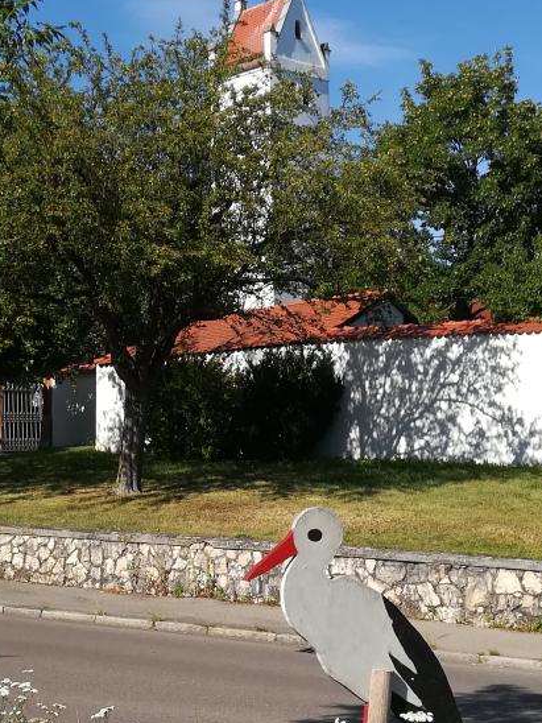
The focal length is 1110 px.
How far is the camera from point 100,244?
58.5ft

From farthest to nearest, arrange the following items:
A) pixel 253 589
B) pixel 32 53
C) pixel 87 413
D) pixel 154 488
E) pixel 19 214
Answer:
pixel 87 413 > pixel 154 488 > pixel 19 214 > pixel 253 589 > pixel 32 53

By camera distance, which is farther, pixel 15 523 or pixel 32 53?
pixel 15 523

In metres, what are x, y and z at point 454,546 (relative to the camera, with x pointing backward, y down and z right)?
(-15.47, 2.59, 2.56)

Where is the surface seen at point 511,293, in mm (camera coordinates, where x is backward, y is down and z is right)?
(-29225, -1788, 6321)

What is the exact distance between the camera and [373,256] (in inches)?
772

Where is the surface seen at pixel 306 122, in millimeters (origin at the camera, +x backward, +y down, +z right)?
(-20921, -4512, 671)

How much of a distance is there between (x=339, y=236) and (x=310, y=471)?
6.47m

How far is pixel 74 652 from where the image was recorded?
35.8 ft

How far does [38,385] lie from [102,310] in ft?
58.7

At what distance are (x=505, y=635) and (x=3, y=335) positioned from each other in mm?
15952

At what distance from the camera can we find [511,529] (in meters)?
16.5

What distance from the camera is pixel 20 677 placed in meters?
9.41

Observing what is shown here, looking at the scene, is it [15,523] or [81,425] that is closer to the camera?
[15,523]

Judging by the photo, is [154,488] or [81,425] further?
[81,425]

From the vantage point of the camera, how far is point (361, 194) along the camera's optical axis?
1952cm

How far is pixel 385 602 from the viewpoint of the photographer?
5.43m

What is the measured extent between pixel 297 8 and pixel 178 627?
47.6m

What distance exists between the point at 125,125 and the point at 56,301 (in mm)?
3928

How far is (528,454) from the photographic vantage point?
22.5 meters

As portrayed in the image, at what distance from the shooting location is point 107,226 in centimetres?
1783

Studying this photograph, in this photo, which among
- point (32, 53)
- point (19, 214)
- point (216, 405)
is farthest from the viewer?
point (216, 405)

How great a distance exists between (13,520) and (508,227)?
69.9 feet
